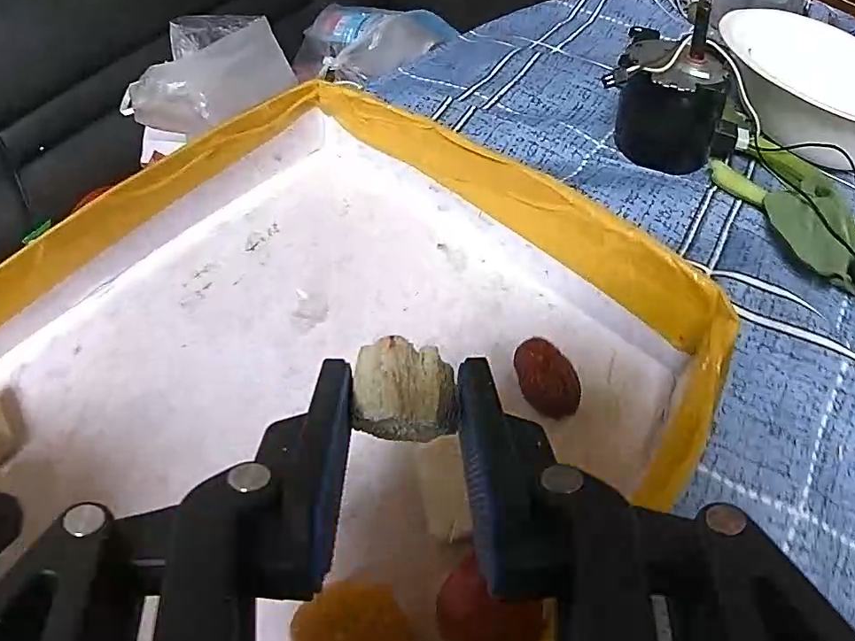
### Seen from the camera, in which direction would pushing the orange at [353, 632] sideways first bring it nearer to the red apple: right or left?
right

### If the camera were pointing due north, would the orange at [353, 632] be east or west of the red apple?
west

### In a nearest-first ordering of the orange at [353, 632] and the dark red date by distance from the camera, would placing the dark red date first be correct or wrong?
wrong

### To stretch a string straight from the camera to one object, which needs the shorter string, the orange at [353, 632] or the dark red date?
the orange

